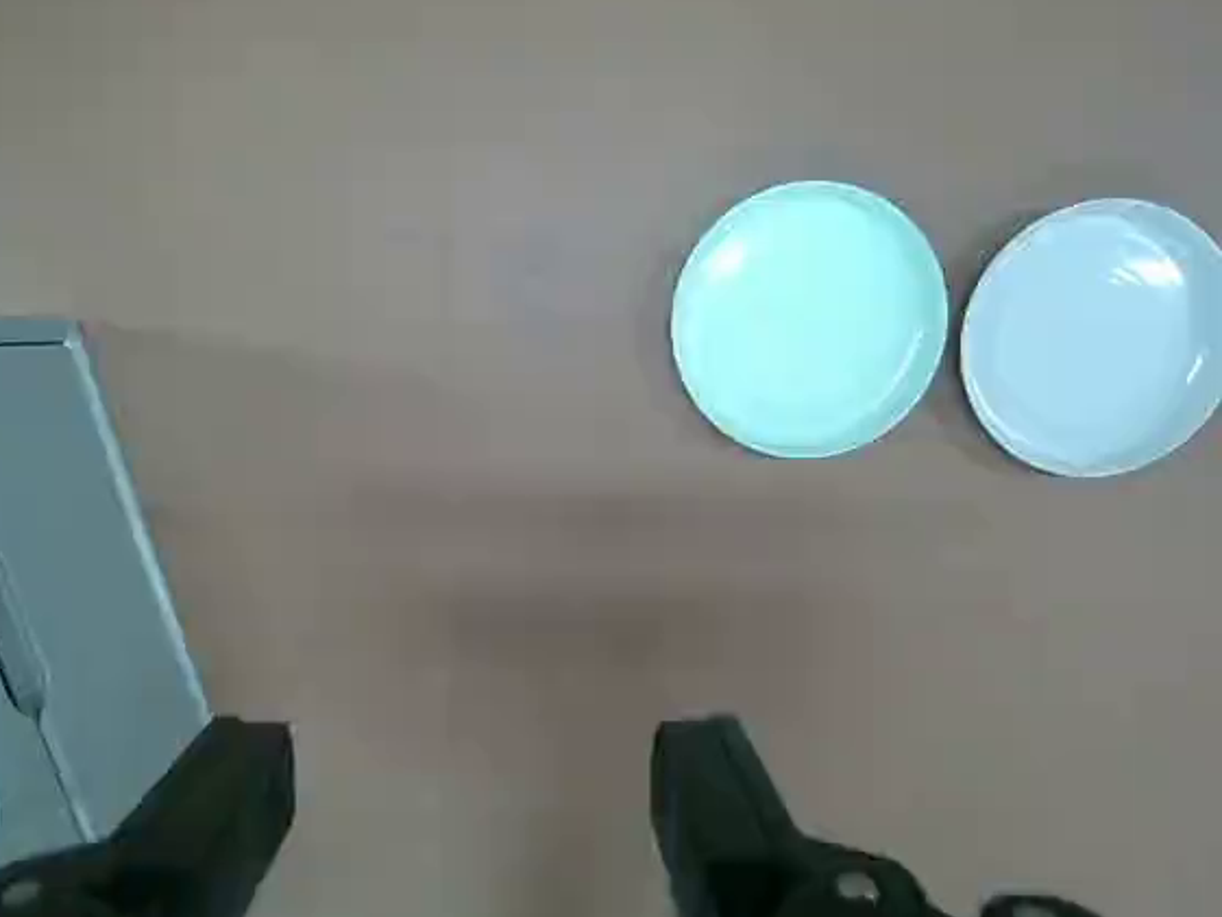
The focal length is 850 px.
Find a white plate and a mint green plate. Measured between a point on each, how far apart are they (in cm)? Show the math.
White plate: at (1092, 338), depth ≈ 57.6 cm
Mint green plate: at (809, 323), depth ≈ 58.2 cm
Gap across the image ≈ 19.5 cm
Depth gap = 58.2 - 57.6 = 0.6 cm
Distance = √(gap across the image² + depth gap²) = √(19.5² + 0.6²) = 19.5 cm
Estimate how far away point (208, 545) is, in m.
0.621
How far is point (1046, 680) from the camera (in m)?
0.615
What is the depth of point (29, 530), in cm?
50.0
